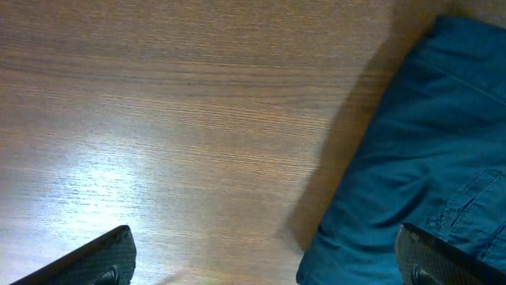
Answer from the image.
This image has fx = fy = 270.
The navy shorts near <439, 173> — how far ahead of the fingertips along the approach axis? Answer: 5.3 inches
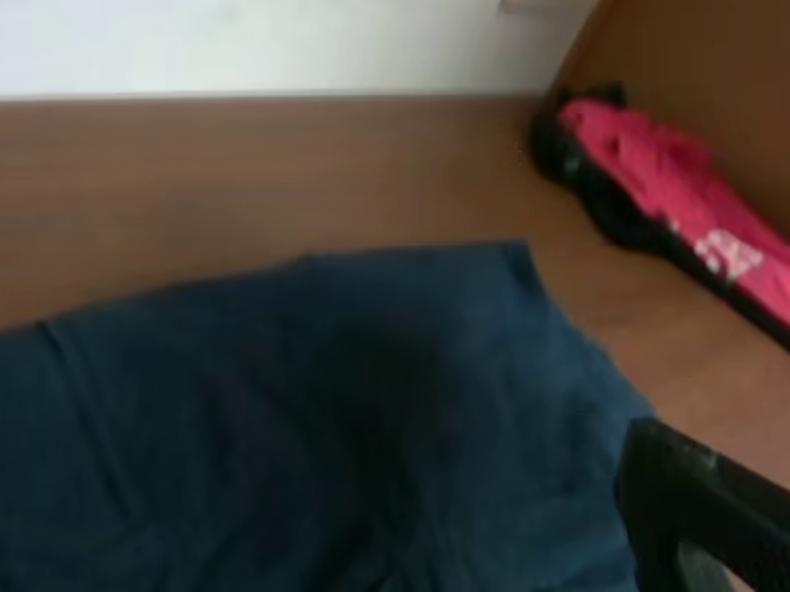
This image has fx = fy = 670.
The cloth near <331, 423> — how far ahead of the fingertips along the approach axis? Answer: 8.9 inches
